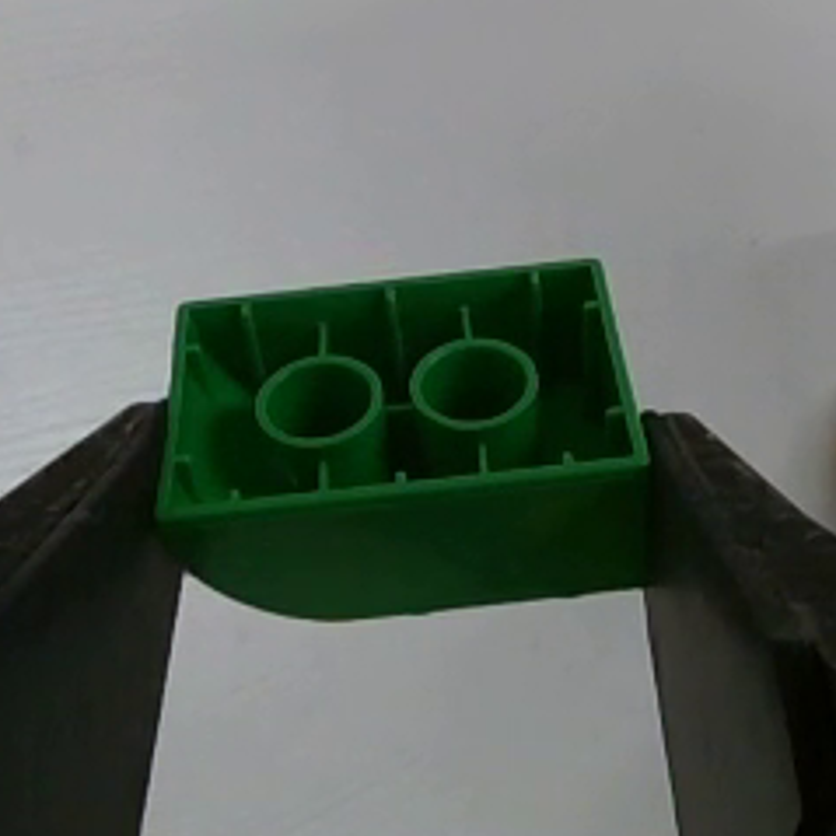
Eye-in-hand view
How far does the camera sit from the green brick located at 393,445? 14.6 centimeters.
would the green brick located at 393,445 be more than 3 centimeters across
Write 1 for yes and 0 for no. 1
